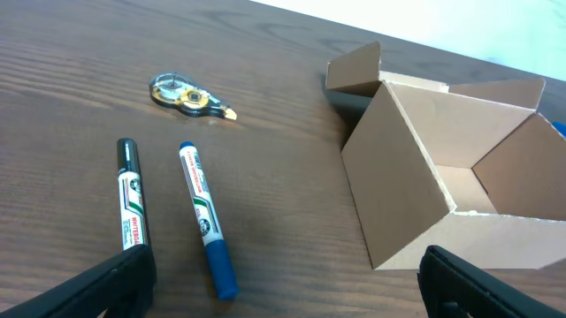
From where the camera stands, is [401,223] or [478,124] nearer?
[401,223]

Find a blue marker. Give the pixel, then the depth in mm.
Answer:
[205,222], 215 mm

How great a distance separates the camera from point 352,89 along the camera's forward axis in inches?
12.30

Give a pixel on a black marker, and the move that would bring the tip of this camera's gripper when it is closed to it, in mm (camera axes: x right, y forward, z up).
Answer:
[131,203], offset (-111, 113, 2)

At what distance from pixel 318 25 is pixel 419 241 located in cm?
46.7

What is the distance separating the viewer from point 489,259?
0.811 feet

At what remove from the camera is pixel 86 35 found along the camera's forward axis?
0.343 metres

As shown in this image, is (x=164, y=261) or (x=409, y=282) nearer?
(x=164, y=261)

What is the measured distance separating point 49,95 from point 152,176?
0.137 m

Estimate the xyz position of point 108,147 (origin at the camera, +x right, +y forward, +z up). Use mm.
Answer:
(-156, 251, 10)

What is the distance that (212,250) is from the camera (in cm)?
20.3

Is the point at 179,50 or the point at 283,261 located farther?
the point at 179,50

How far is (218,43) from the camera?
40.8cm

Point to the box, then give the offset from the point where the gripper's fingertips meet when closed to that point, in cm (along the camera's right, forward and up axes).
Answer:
(398,194), offset (8.7, 12.2, 0.7)

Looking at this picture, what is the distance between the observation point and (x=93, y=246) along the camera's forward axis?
0.647ft

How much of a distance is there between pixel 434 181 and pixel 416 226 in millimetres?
34

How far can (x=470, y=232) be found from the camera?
0.193m

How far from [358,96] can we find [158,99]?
26.5 cm

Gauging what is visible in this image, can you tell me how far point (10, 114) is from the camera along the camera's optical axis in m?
0.247

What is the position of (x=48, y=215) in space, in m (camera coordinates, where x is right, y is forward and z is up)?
(-0.169, 0.203, -0.039)
